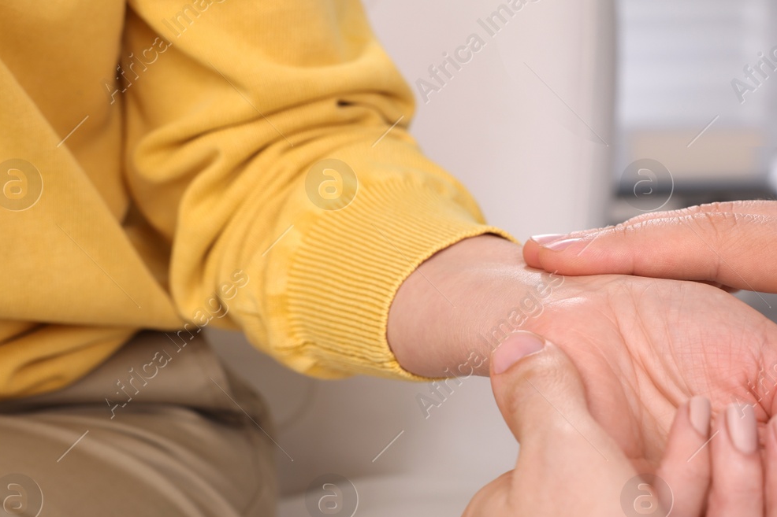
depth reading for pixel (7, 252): 405mm
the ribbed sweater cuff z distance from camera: 421mm
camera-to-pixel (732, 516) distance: 336mm
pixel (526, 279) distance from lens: 397mm
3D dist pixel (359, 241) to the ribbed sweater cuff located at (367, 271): 13mm
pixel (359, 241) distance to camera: 427mm
